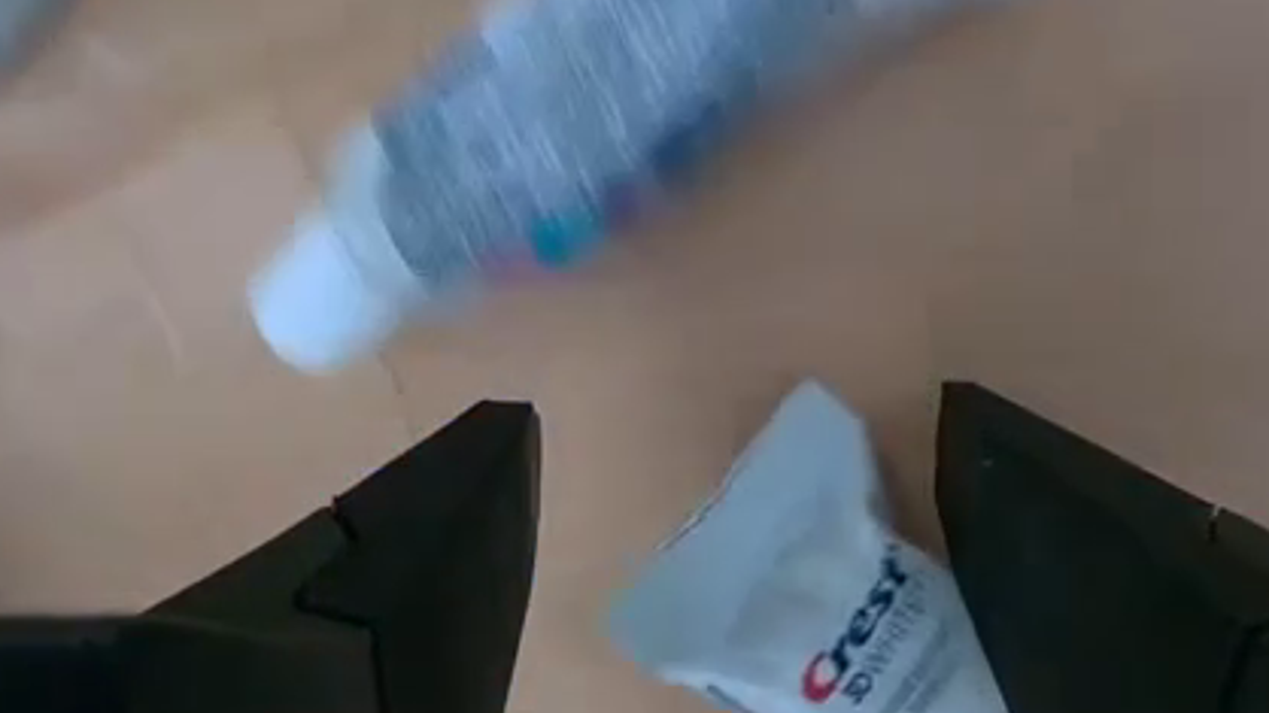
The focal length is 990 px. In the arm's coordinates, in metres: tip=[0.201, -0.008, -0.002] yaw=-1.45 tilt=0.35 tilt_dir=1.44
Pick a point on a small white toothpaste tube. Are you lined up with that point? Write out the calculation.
Small white toothpaste tube: at (833, 632)
Where the gripper would land: (762, 373)
Gap right in the image ~ 0.014 m
Gap up in the image ~ -0.019 m
Image right, in the arm's axes = (cos(yaw), sin(yaw)) = (cos(-1.45), sin(-1.45)) = (0.121, -0.993)
Image up, in the arm's axes = (-sin(yaw), cos(yaw)) = (0.993, 0.121)
Move = gap right * image right + gap up * image up = 0.014 * (0.121, -0.993) + (-0.019) * (0.993, 0.121) = (-0.017, -0.016) m
Target = tip + move = (0.201, -0.008) + (-0.017, -0.016) = (0.184, -0.024) m
Length of the move = sqrt((-0.017)**2 + (-0.016)**2) = 0.023 m
Lined up (within 0.02 m)? 0.023 >= 0.02, so no
